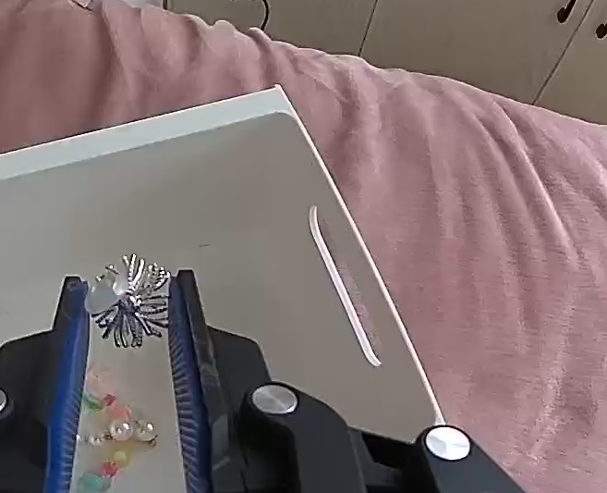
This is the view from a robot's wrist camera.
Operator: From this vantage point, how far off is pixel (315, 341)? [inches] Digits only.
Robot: 11.7
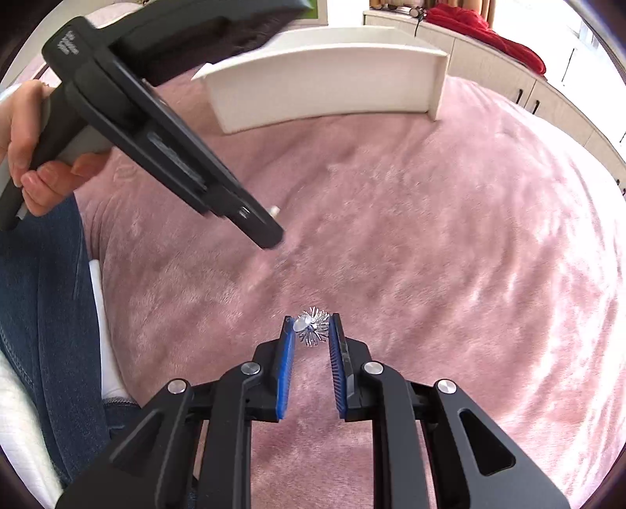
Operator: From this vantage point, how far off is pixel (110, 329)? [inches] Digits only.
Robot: 6.3
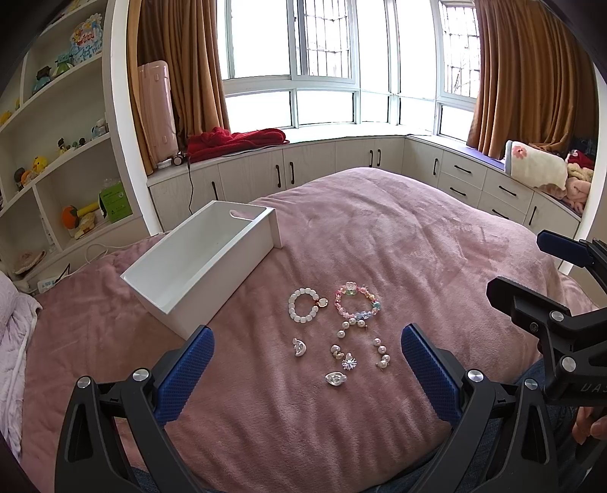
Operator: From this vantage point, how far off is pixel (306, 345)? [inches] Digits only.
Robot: 13.1
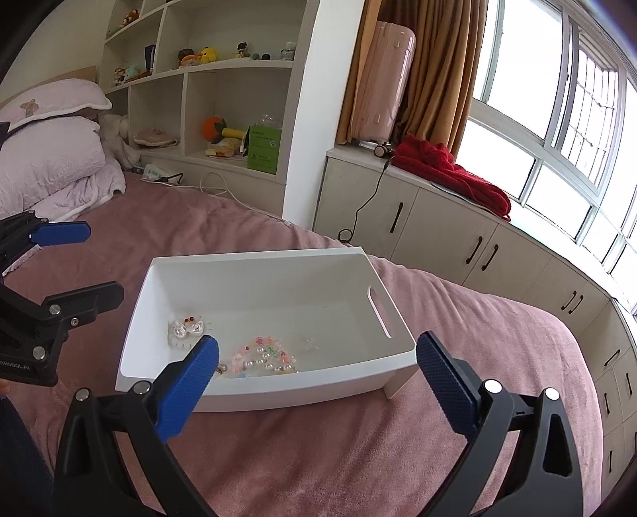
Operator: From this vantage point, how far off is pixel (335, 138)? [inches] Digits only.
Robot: 34.1
